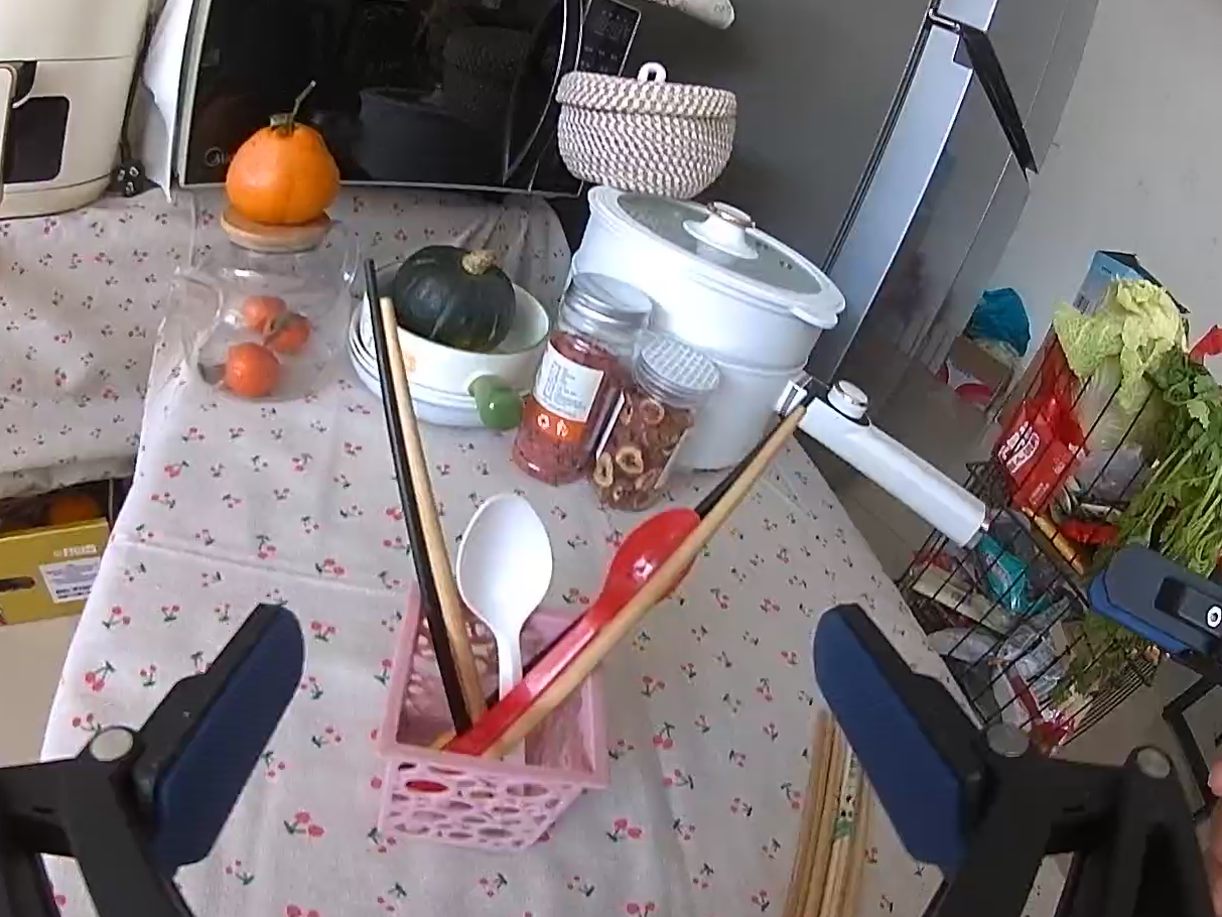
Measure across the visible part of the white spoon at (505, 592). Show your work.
Actual span ≈ 3.5 cm
Edges: (467, 608), (552, 573)
Span in the image = √((552 - 467)² + (608 - 573)²) = 92 px
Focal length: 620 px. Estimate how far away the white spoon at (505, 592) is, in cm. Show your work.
Depth = focal length · actual span / span in the image = 620 · 3.5 / 92 = 23.6 cm
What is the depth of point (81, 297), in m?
0.429
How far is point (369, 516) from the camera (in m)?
0.376
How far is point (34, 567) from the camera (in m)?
0.448
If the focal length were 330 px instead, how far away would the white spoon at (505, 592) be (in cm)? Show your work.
Depth = focal length · actual span / span in the image = 330 · 3.5 / 92 = 12.6 cm
